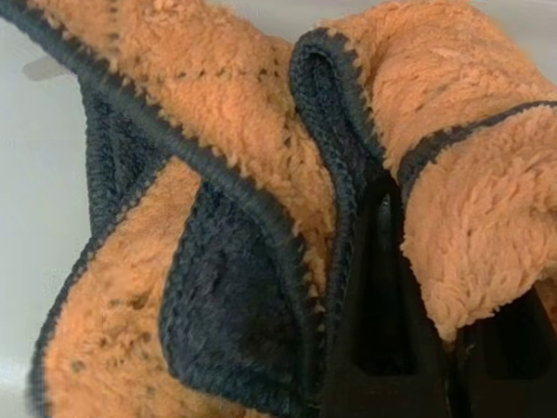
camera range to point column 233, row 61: 12.7 centimetres
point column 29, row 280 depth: 12.6 centimetres
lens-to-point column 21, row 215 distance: 13.2 centimetres
